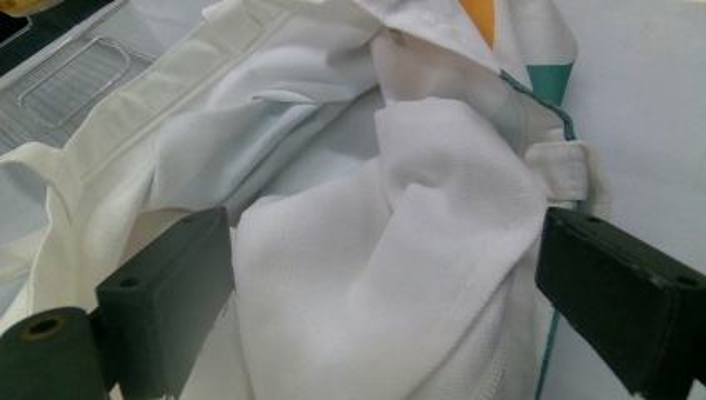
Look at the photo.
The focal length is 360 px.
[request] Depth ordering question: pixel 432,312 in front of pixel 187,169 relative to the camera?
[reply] Yes.
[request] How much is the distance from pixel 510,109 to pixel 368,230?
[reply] Approximately 9 cm.
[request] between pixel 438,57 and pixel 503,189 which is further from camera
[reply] Pixel 438,57 is further away.
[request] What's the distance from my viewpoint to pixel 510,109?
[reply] Depth: 17 cm.
